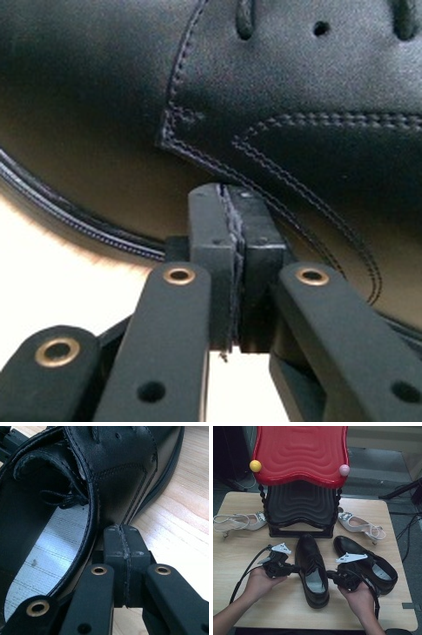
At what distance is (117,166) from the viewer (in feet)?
0.401

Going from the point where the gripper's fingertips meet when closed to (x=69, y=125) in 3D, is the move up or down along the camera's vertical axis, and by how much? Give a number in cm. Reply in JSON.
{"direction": "up", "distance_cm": 2.7}

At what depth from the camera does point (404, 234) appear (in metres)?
0.100

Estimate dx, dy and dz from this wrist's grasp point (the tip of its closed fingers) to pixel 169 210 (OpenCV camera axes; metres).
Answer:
(-0.014, -0.002, 0.003)

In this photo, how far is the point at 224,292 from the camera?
0.266 ft

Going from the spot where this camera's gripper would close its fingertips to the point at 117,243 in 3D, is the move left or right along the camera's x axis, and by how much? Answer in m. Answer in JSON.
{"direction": "left", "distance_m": 0.033}

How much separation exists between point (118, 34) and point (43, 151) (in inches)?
2.07

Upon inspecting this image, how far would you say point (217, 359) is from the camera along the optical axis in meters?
0.139

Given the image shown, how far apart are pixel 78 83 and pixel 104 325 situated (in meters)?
0.080

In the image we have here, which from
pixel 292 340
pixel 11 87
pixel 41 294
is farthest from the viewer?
pixel 41 294

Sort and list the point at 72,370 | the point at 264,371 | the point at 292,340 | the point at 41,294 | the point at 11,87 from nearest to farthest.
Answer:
the point at 72,370 → the point at 292,340 → the point at 11,87 → the point at 41,294 → the point at 264,371

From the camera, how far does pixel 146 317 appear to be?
0.062 m

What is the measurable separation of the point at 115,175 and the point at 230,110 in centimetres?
4.8

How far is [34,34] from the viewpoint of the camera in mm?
91

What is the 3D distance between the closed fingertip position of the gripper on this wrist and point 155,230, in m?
0.023

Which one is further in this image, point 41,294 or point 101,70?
point 41,294

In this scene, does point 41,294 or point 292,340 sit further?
point 41,294

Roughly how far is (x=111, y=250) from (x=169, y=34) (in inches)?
2.84

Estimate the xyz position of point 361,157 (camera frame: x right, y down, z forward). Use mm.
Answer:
(35, -13, 93)

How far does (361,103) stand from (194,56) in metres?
0.040

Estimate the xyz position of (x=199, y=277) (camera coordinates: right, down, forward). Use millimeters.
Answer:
(-2, 12, 72)

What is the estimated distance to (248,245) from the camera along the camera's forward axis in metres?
0.080

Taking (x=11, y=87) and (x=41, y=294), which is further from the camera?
(x=41, y=294)

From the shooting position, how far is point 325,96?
9.0cm

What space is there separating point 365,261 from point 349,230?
13 millimetres

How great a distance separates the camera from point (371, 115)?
0.296 feet

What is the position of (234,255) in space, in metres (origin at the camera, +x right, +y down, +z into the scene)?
(0.005, 0.010, 0.082)
